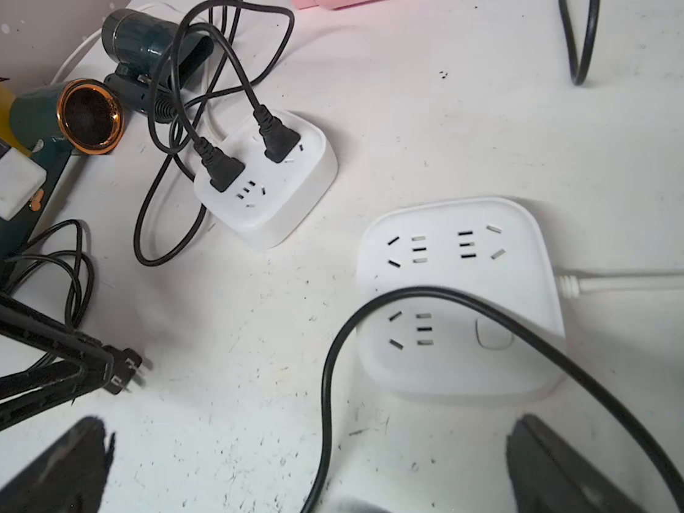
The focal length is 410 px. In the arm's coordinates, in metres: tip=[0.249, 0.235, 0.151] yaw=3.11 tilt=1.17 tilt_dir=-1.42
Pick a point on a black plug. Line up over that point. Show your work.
Black plug: pixel (223, 166)
Where the gripper would land: (424, 497)
Error right in the picture ≈ -0.109 m
Error up in the picture ≈ 0.192 m
Picture right, in the arm's axes = (cos(yaw), sin(yaw)) = (cos(3.11), sin(3.11)) = (-1.000, 0.032)
Picture up, in the arm's axes = (-sin(yaw), cos(yaw)) = (-0.032, -1.000)
Move = error right * picture right + error up * picture up = -0.109 * (-1.000, 0.032) + 0.192 * (-0.032, -1.000) = (0.103, -0.195) m
Goal = tip + move = (0.249, 0.235) + (0.103, -0.195) = (0.352, 0.040) m
Length of the move = sqrt(0.103^2 + (-0.195)^2) = 0.221 m
Lined up already (within 0.02 m)? 0.221 >= 0.02, so no
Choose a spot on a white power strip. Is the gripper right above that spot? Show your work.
White power strip: pixel (268, 199)
Where the gripper would land: (424, 497)
Error right in the picture ≈ -0.076 m
Error up in the picture ≈ 0.164 m
Picture right, in the arm's axes = (cos(yaw), sin(yaw)) = (cos(3.11), sin(3.11)) = (-1.000, 0.032)
Picture up, in the arm's axes = (-sin(yaw), cos(yaw)) = (-0.032, -1.000)
Move = error right * picture right + error up * picture up = -0.076 * (-1.000, 0.032) + 0.164 * (-0.032, -1.000) = (0.071, -0.166) m
Goal = tip + move = (0.249, 0.235) + (0.071, -0.166) = (0.320, 0.069) m
Length of the move = sqrt(0.071^2 + (-0.166)^2) = 0.181 m
Lined up (within 0.02 m)? 0.181 >= 0.02, so no
